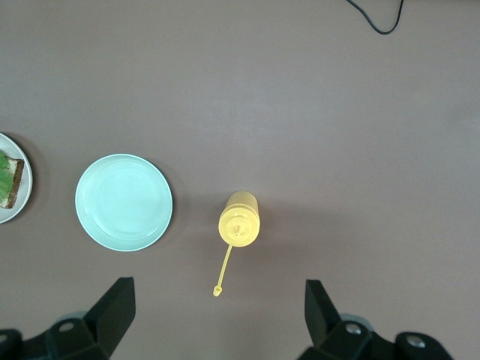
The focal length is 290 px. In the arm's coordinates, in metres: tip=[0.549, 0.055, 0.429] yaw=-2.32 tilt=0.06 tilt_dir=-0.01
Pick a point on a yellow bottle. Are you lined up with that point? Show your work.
Yellow bottle: pixel (238, 223)
Where the gripper would land: (240, 207)
Offset right in the picture: about -0.002 m
Offset up in the picture: about -0.021 m
Picture right, in the arm's axes = (cos(yaw), sin(yaw)) = (cos(-2.32), sin(-2.32)) = (-0.681, -0.732)
Picture up, in the arm's axes = (-sin(yaw), cos(yaw)) = (0.732, -0.681)
Move = offset right * picture right + offset up * picture up = -0.002 * (-0.681, -0.732) + (-0.021) * (0.732, -0.681) = (-0.014, 0.016) m
Goal = tip + move = (0.549, 0.055) + (-0.014, 0.016) = (0.535, 0.071) m
Distance to move = sqrt((-0.014)^2 + 0.016^2) = 0.021 m
Lined up (within 0.02 m)? 0.021 >= 0.02, so no
